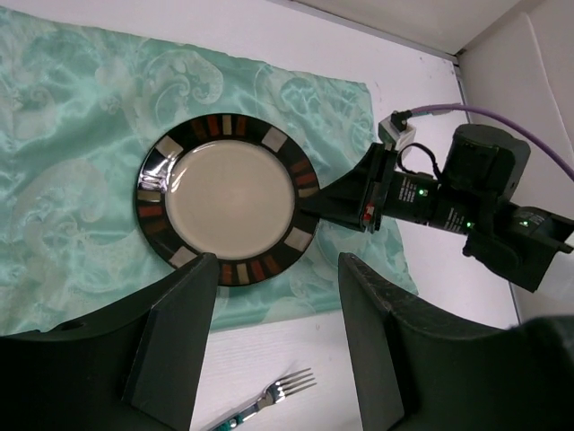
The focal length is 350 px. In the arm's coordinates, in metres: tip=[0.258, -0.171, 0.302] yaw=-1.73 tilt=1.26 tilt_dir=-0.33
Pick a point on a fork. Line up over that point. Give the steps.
Fork: at (296, 382)
Going straight down, the gripper lands at: (165, 308)
Error right in the picture ~ 0.169 m
Error up in the picture ~ -0.084 m
Picture right, in the arm's axes = (cos(yaw), sin(yaw)) = (cos(-1.73), sin(-1.73)) = (-0.159, -0.987)
Picture up, in the arm's axes = (-sin(yaw), cos(yaw)) = (0.987, -0.159)
Move = error right * picture right + error up * picture up = 0.169 * (-0.159, -0.987) + (-0.084) * (0.987, -0.159) = (-0.110, -0.153) m
New position = tip + move = (0.258, -0.171) + (-0.110, -0.153) = (0.148, -0.324) m
Length of the move = sqrt((-0.110)**2 + (-0.153)**2) = 0.188 m
Already lined up (within 0.02 m)? 0.188 >= 0.02, so no
